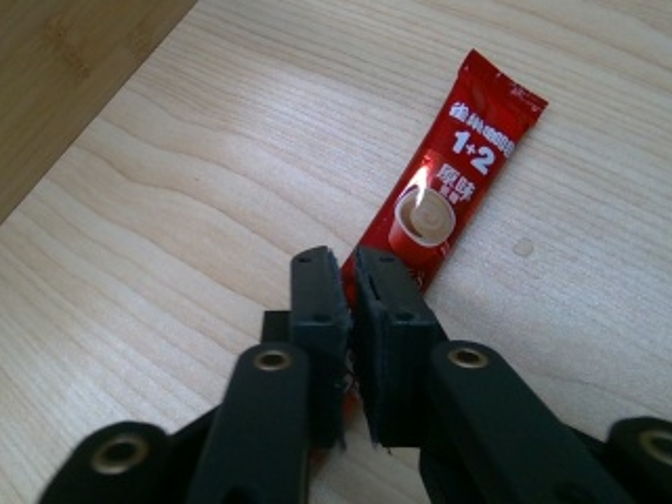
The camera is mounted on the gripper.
1. distance from camera to the red sachet at 446,179?
About 12.2 cm.
2. i need the depth for point 177,32
About 17.3 cm.
3. How far does point 505,99 lie from the point of view of this shot?
About 12.8 cm.
4. depth from camera for point 639,250
About 12.3 cm.
5. Let me know the depth of point 358,166.
About 14.1 cm.
6. Please report the distance between the lens and point 393,154.
About 14.1 cm.
